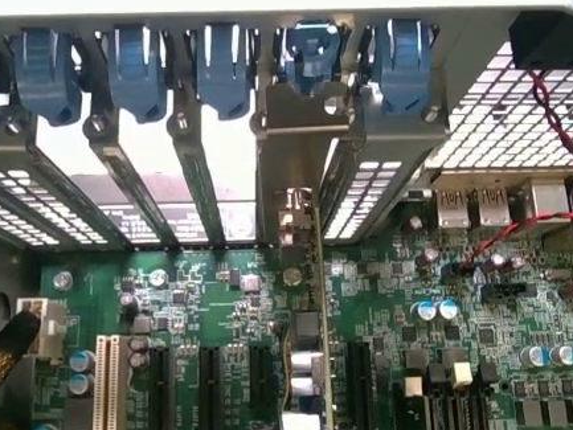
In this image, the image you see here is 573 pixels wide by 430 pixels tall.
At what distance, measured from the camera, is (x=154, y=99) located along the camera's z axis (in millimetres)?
119

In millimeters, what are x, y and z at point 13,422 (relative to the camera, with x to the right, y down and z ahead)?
(-107, 81, 193)

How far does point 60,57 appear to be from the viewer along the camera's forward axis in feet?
0.377

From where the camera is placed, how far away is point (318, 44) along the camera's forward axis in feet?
0.411

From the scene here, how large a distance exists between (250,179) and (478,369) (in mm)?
119

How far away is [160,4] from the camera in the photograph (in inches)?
3.50

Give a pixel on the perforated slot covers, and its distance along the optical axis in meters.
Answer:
(64, 215), 0.177 meters

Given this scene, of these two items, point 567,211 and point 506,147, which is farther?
point 567,211

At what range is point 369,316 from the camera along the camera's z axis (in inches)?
8.85

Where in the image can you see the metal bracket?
(294, 143)

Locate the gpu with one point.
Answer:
(306, 322)

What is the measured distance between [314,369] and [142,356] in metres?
0.082

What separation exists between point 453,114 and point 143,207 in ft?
0.341

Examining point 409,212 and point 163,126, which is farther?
point 409,212

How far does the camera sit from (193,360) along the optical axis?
0.705 feet

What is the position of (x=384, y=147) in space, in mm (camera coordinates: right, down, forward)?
(25, -17, 136)

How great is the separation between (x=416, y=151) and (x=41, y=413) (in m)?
0.179

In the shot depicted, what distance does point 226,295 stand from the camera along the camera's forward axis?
0.224 metres

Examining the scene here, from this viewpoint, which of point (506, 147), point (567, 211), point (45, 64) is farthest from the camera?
point (567, 211)

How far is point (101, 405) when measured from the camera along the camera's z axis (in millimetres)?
199

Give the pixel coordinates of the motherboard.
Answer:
(502, 361)
